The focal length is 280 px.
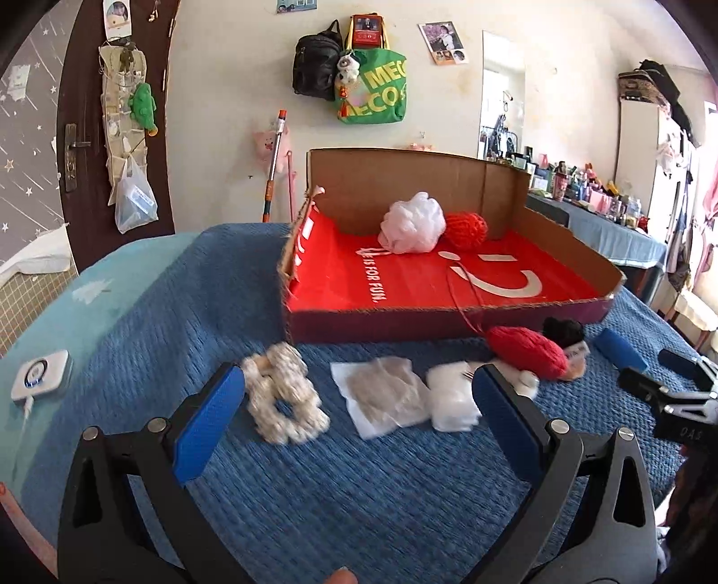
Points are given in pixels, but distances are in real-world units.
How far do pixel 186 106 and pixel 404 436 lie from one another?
1685mm

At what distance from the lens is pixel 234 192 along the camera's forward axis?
4.351 feet

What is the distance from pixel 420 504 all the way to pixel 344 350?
0.420 ft

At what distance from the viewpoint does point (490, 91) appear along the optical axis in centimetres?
111.1

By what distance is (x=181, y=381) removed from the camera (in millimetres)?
157

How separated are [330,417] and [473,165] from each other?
41.5 centimetres

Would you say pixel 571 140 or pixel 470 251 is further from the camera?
pixel 571 140

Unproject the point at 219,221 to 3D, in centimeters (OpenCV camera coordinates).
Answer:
(-77.3, -36.8, 140.2)

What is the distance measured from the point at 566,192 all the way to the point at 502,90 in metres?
0.69

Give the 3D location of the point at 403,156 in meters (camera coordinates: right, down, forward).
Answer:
(0.071, -0.195, 0.380)

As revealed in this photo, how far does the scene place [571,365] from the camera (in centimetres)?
17.6

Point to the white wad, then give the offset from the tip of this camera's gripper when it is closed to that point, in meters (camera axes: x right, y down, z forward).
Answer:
(451, 397), offset (0.060, 0.035, 0.027)

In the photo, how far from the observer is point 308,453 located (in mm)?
132

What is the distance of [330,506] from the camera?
0.346ft

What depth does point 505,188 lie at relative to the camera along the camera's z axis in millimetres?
405

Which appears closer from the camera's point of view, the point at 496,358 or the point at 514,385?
the point at 514,385

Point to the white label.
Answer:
(576, 351)

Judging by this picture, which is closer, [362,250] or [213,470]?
[213,470]

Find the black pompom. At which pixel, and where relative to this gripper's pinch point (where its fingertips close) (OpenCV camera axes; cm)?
[562, 330], offset (17.3, 0.2, 5.2)

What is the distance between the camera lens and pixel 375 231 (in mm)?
436
